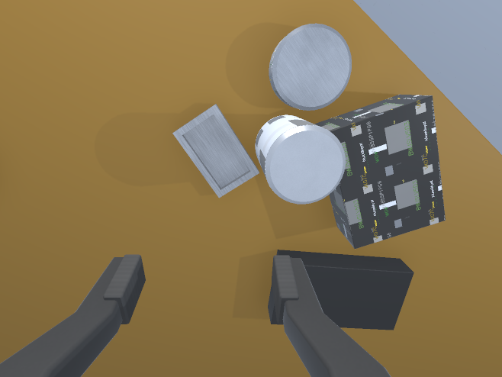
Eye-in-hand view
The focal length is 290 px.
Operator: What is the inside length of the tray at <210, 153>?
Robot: about 8.1 cm
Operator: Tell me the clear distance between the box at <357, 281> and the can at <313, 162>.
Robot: about 11.2 cm
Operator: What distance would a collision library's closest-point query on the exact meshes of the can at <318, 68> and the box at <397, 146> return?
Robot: about 2.0 cm
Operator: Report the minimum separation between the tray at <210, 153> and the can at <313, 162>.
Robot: about 0.7 cm
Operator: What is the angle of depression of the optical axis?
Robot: about 70°
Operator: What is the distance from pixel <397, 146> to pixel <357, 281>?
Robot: about 19.1 cm
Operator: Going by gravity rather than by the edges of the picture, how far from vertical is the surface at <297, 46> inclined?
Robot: about 90°
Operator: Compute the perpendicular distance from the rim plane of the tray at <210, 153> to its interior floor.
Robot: about 0.8 cm
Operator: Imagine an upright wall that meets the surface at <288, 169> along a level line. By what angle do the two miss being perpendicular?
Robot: about 0°
